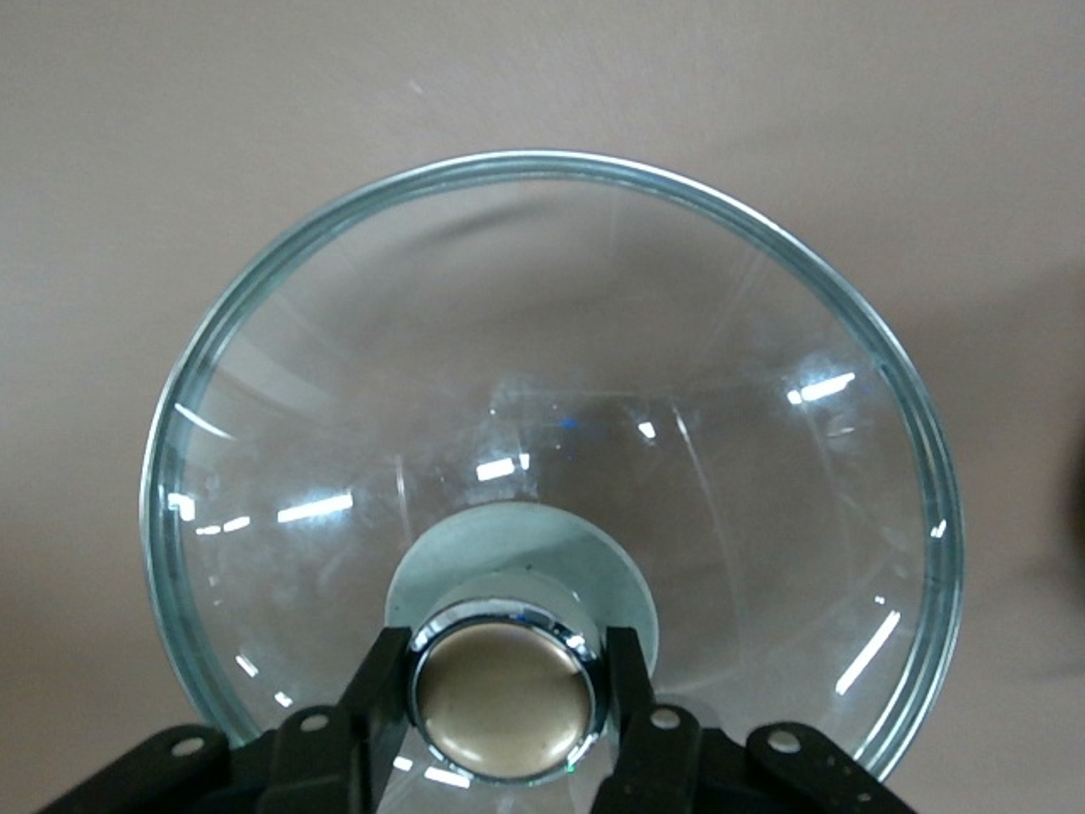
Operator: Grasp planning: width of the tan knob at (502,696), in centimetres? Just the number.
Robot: 3.7
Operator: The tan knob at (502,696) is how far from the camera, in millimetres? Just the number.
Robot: 139
